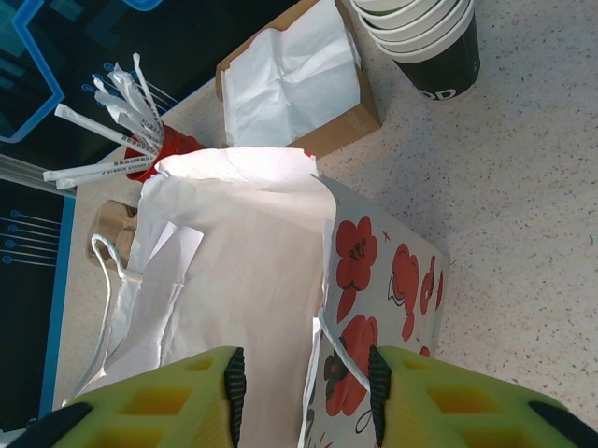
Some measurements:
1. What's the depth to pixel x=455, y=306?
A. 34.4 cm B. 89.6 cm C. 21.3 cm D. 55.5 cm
A.
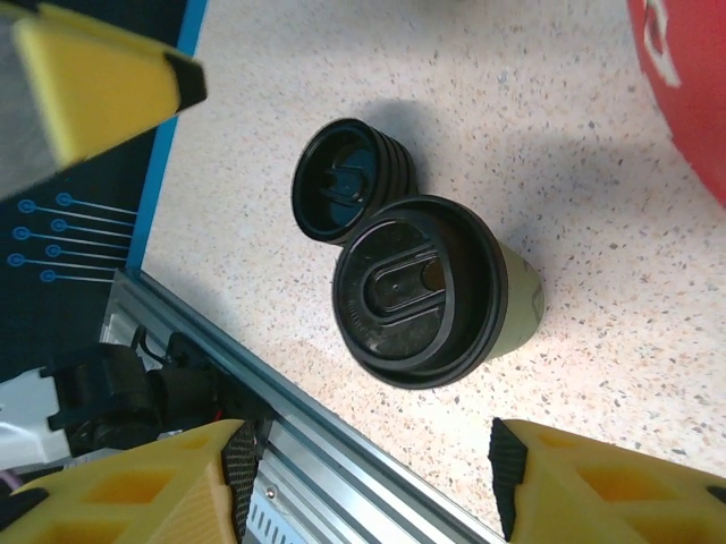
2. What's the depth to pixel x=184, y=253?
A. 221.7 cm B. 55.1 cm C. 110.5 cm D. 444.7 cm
B.
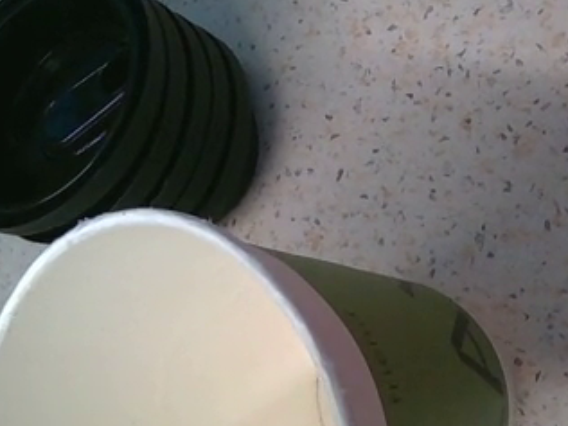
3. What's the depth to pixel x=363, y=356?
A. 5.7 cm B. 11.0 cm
B.
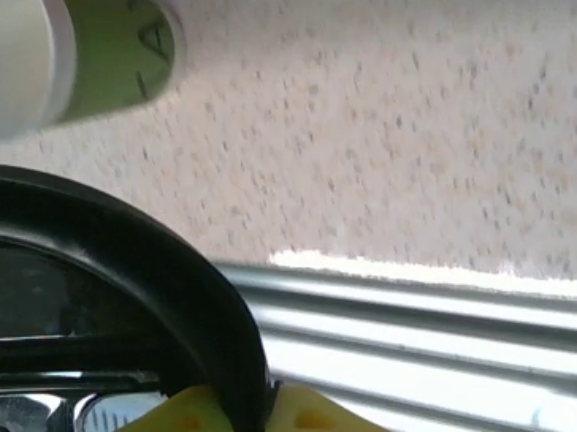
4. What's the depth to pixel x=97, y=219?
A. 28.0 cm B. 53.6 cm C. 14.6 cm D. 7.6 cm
D.
